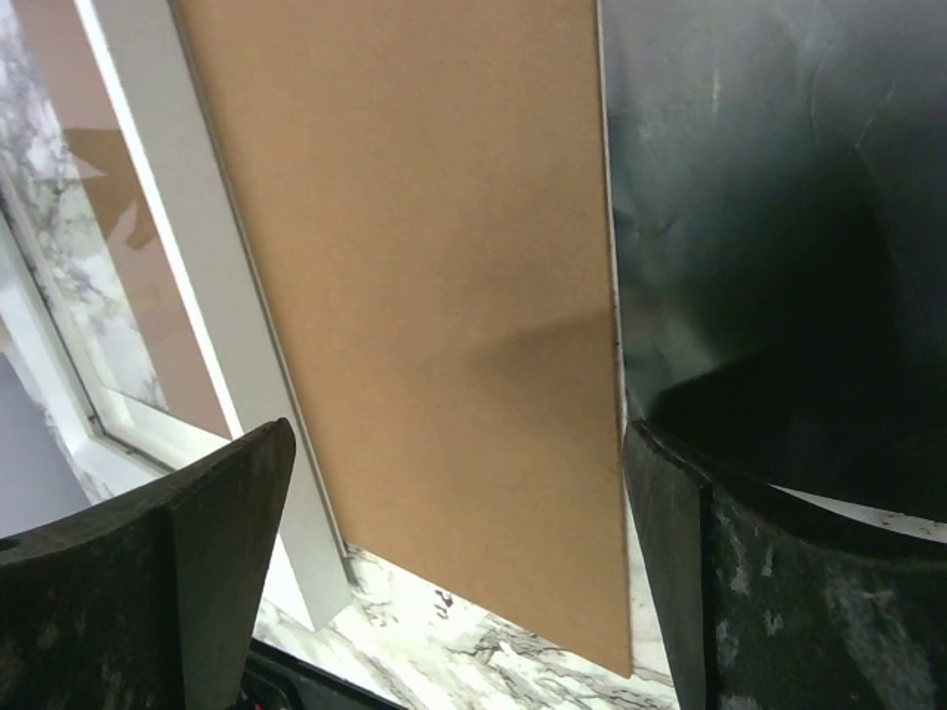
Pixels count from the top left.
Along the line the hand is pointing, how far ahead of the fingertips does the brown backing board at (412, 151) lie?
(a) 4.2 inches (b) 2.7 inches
b
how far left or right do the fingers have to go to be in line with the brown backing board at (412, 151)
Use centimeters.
Left: 1.2 centimeters
